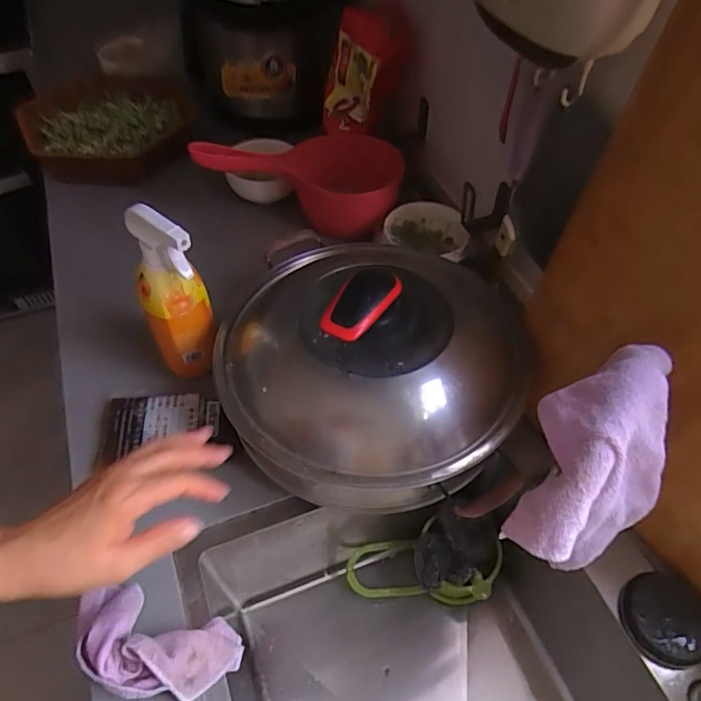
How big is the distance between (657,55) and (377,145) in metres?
0.447

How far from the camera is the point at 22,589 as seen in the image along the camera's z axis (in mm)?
345

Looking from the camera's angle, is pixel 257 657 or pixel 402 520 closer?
pixel 257 657

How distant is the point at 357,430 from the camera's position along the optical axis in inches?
20.85

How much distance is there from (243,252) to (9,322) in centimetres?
139.0

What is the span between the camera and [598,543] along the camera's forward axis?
1.296 feet

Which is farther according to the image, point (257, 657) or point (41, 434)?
point (41, 434)

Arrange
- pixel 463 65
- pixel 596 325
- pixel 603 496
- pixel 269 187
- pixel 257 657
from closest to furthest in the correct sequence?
pixel 603 496 → pixel 596 325 → pixel 257 657 → pixel 463 65 → pixel 269 187

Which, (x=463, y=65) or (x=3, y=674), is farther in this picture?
(x=3, y=674)

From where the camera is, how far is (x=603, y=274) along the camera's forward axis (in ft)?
1.691

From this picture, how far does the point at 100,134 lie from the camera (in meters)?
0.898

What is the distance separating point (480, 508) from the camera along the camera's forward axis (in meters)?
0.471

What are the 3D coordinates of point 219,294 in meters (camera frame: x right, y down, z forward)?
(-0.189, -0.080, 0.788)

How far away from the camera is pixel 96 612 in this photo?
1.559ft

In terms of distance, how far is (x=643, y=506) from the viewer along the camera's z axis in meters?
0.394

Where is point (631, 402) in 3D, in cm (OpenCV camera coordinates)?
(18.0, 3.4, 33.6)

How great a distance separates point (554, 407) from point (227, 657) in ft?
1.152

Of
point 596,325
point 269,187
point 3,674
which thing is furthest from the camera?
point 3,674

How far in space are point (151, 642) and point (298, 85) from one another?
32.32 inches

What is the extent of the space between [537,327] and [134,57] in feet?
3.004

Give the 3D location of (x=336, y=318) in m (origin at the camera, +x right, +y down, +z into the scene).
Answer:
(-0.012, -0.028, 0.481)

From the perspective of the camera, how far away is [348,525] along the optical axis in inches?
30.21

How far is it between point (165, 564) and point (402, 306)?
1.122ft
